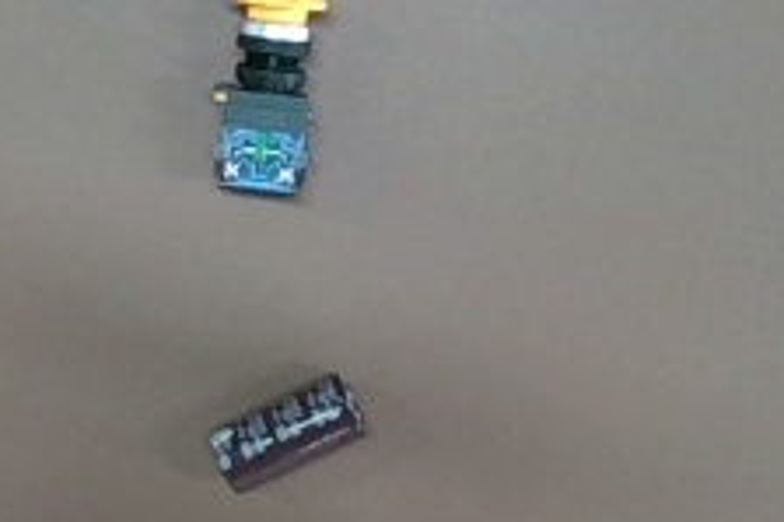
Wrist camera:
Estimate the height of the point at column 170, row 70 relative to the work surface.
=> 0.0 cm
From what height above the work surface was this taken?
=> 56.8 cm
